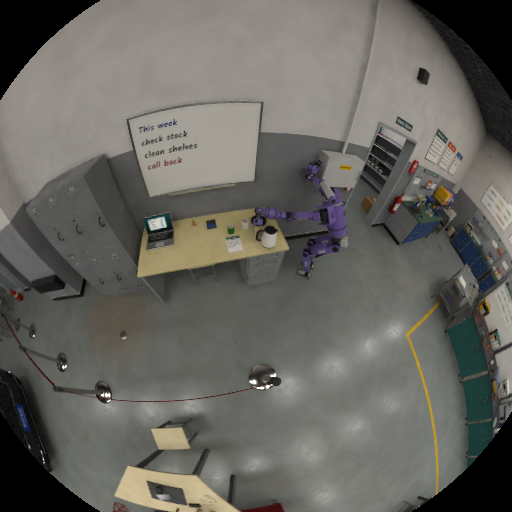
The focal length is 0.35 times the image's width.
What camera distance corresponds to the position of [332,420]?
4.503ft

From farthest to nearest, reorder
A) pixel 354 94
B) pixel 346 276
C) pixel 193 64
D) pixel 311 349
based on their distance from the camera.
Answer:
pixel 346 276
pixel 311 349
pixel 354 94
pixel 193 64

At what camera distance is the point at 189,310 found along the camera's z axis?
6.995ft

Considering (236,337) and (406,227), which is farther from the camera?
(406,227)

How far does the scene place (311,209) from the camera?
8.289 ft

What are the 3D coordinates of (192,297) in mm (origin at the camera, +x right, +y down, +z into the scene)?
(-839, 548, 2243)

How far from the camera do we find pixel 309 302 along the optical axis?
91.69 inches

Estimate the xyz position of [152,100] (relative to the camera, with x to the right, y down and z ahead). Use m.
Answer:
(-0.836, -1.256, 0.896)

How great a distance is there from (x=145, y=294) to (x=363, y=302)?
10.530 feet

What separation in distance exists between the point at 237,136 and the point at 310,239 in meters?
1.560

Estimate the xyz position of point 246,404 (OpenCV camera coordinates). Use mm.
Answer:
(-105, 1635, 1515)

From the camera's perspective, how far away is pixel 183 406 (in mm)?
1410

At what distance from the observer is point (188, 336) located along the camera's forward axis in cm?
193.2

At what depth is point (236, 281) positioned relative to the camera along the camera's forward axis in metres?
2.443

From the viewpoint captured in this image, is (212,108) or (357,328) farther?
(357,328)

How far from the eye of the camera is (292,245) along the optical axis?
2.907 meters

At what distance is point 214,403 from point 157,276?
1.679 meters

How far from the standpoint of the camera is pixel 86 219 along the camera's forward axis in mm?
1065

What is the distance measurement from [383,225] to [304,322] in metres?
3.231

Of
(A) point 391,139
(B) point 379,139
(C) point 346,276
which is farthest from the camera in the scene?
(B) point 379,139

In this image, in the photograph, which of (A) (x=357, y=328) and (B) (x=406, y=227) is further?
(B) (x=406, y=227)

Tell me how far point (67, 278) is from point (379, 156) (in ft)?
25.757

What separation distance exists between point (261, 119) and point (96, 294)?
128.58 inches
